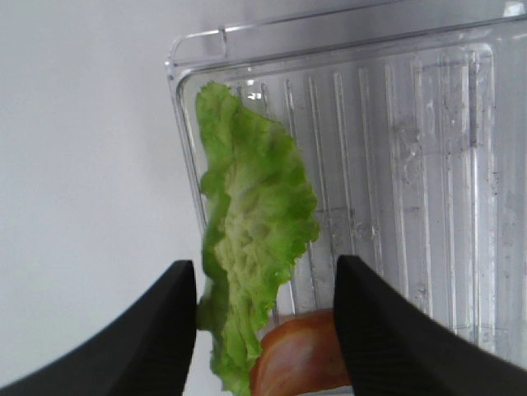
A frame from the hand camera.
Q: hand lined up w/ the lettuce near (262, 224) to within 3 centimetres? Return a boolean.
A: True
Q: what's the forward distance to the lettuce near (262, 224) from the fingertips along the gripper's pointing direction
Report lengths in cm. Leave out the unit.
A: 6
